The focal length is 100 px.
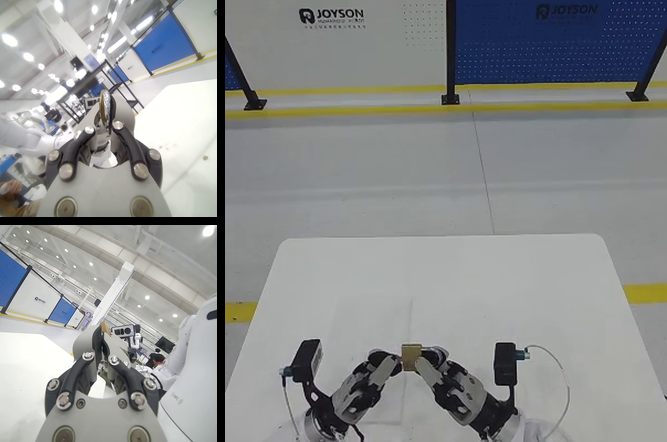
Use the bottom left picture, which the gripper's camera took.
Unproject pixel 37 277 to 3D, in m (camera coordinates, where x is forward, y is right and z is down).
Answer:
(2.134, -1.635, -1.303)

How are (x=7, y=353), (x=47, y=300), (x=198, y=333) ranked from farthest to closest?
1. (x=47, y=300)
2. (x=7, y=353)
3. (x=198, y=333)

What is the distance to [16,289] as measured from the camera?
1848mm

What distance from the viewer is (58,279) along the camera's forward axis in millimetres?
7636

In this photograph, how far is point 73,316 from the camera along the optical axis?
462.9 centimetres

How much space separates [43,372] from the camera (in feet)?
1.28

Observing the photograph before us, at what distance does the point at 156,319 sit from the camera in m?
9.09

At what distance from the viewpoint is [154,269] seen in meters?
6.40

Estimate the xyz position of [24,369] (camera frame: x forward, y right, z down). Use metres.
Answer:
(0.341, -0.315, 0.134)

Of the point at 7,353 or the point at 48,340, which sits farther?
the point at 48,340

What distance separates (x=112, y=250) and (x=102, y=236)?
1.27 metres

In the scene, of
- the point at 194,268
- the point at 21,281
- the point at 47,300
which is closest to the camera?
the point at 21,281

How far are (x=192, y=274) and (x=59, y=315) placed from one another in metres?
8.38

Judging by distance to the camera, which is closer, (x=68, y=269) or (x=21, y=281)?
(x=21, y=281)

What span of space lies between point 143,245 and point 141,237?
0.49m

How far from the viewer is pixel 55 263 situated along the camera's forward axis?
25.136ft

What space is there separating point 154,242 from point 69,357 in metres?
8.29

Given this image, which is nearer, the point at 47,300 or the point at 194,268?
the point at 47,300

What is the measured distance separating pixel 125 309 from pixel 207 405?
895.7 centimetres

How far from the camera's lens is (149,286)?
7.28 metres

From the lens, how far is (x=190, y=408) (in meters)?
0.18

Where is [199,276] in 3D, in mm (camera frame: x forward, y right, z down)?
(6045, 5860, -3668)

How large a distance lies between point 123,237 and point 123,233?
0.23m
